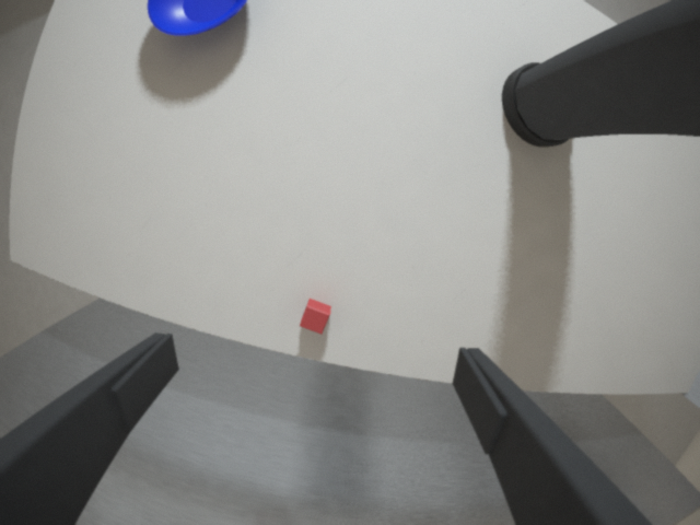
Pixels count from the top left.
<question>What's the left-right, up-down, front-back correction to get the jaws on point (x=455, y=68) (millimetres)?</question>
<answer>118 millimeters right, 175 millimeters up, 219 millimeters forward</answer>
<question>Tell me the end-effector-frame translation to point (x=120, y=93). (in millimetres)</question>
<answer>237 millimeters left, 171 millimeters up, 215 millimeters forward</answer>
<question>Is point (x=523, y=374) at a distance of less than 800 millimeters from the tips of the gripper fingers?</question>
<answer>Yes</answer>
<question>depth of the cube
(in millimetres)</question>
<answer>About 306 millimeters</answer>
